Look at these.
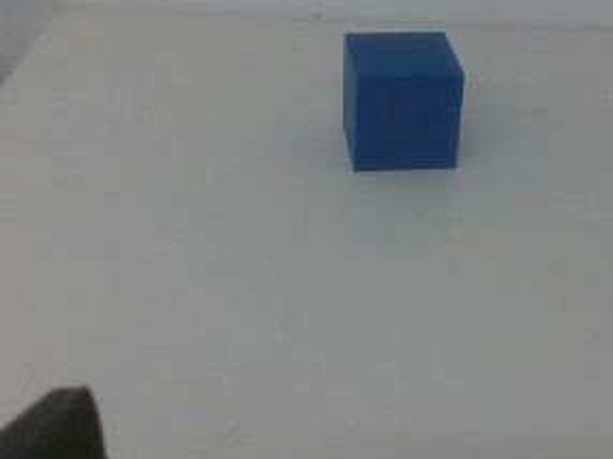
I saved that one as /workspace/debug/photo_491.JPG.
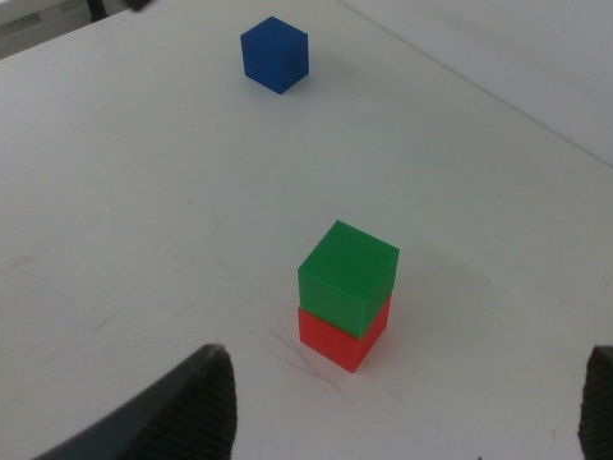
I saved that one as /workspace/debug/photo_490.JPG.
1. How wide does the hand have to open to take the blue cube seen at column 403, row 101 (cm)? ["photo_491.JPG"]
about 5.6 cm
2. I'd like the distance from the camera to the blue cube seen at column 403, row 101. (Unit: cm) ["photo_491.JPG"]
about 45.0 cm
